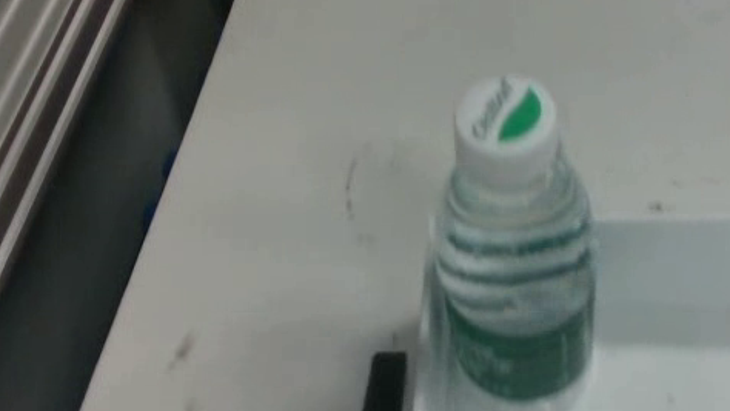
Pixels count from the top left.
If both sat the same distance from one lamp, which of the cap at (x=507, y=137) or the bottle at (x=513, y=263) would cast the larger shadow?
the bottle

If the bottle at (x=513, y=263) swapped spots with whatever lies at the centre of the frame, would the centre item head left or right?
right

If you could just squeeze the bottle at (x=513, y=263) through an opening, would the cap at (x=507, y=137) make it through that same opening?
yes

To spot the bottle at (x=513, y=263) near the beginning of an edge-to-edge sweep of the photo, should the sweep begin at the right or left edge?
right

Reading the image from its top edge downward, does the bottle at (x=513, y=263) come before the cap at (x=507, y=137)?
no

